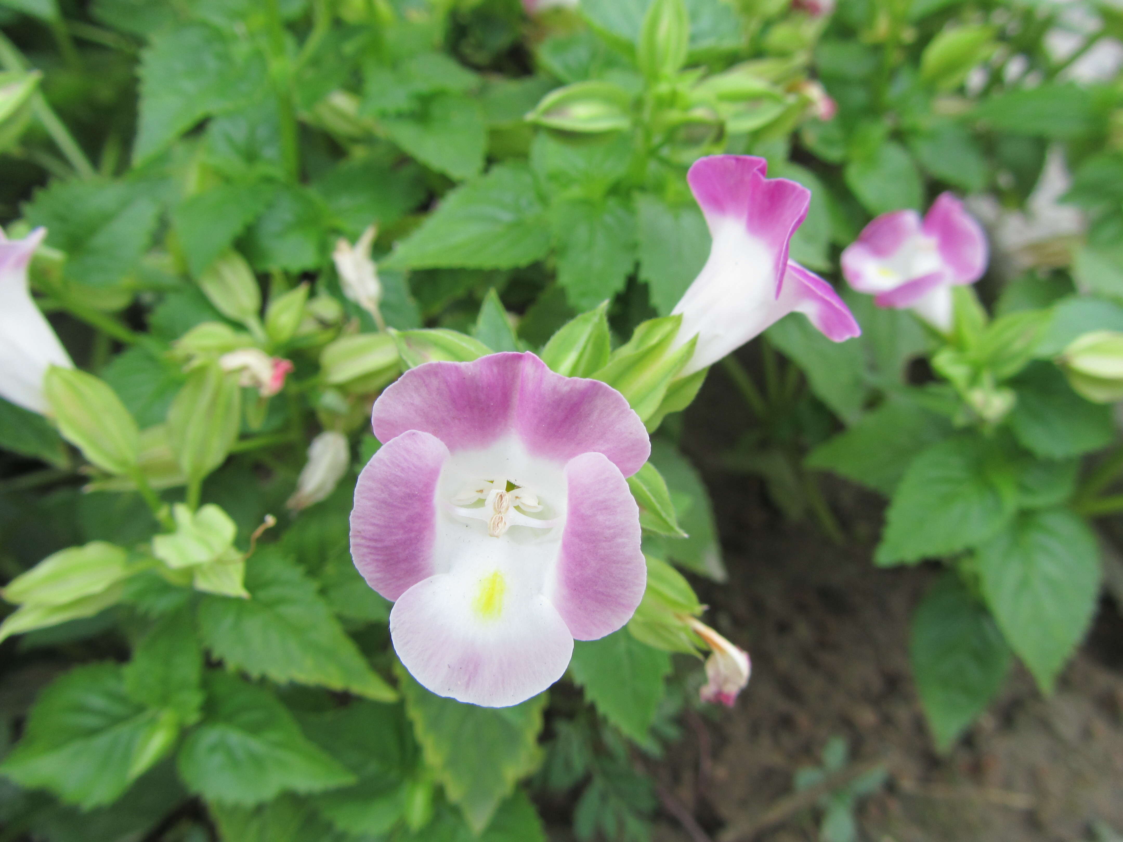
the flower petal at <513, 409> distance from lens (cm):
8
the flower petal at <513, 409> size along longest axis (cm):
2
